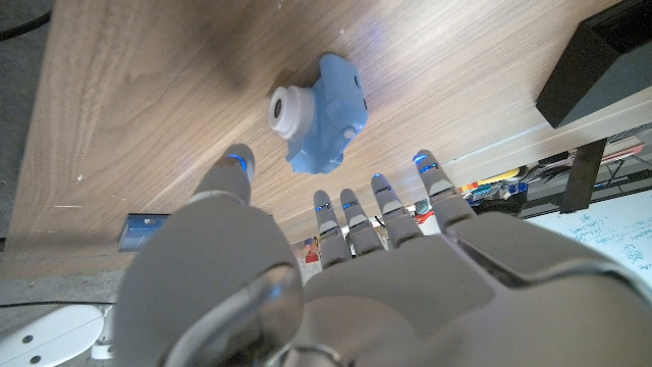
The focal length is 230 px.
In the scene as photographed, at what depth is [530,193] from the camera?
1.602m

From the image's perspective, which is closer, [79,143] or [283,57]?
[283,57]

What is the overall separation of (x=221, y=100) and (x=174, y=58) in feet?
0.128

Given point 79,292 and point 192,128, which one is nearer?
point 192,128

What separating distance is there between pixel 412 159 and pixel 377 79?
20.8cm

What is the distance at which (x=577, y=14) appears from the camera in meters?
0.168

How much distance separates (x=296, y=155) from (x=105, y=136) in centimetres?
16.0

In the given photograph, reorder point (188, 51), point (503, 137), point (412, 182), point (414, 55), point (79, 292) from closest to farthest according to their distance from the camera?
point (188, 51)
point (414, 55)
point (503, 137)
point (412, 182)
point (79, 292)

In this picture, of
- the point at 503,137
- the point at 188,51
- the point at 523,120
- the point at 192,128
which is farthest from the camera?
the point at 503,137

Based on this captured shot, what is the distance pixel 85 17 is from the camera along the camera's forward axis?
0.108 meters

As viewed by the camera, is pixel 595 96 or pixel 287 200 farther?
pixel 287 200

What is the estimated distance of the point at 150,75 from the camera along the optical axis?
0.465 feet

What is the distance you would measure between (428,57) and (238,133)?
6.73 inches

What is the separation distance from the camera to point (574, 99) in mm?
218

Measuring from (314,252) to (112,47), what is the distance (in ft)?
3.952

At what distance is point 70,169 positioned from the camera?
210mm

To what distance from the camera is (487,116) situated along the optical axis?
0.286 metres

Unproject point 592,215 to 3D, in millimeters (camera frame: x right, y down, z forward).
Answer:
(1771, 128, 1507)

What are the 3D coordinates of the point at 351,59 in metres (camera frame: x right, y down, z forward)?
(0.018, -0.089, 0.162)

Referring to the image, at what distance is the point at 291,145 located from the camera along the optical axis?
0.163m

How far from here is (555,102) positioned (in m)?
0.243

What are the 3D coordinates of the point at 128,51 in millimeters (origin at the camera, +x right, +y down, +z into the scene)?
(-110, -73, 126)

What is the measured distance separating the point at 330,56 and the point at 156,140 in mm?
163
